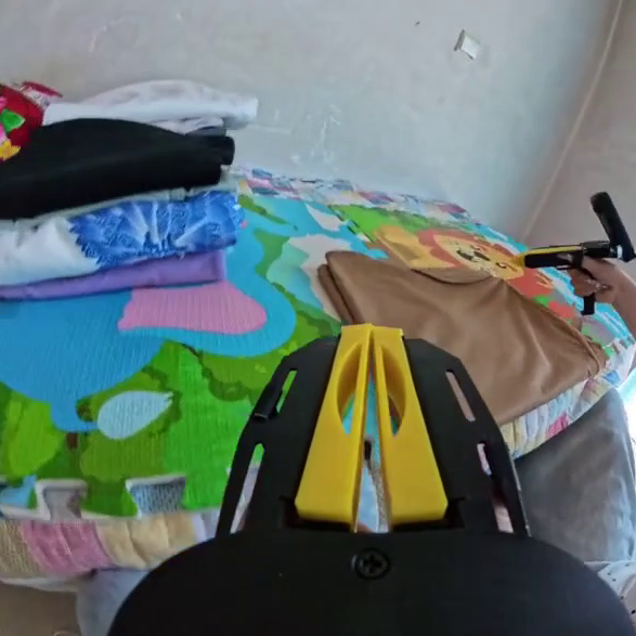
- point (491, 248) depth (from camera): 0.921 metres
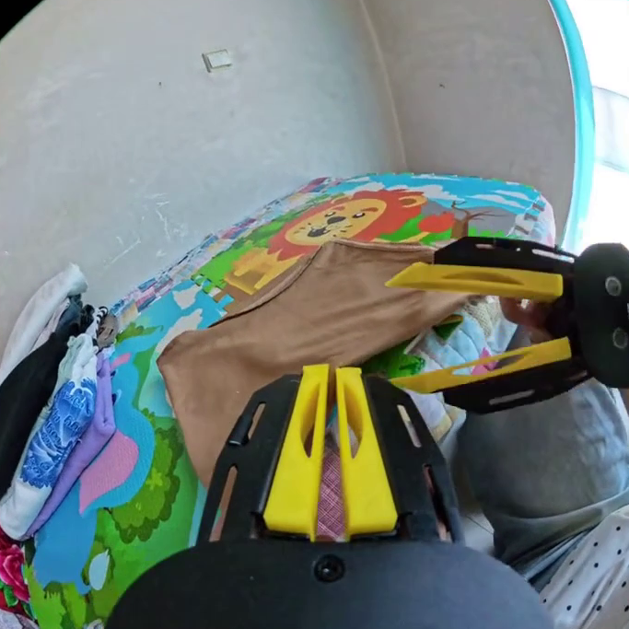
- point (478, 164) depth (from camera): 1.433 metres
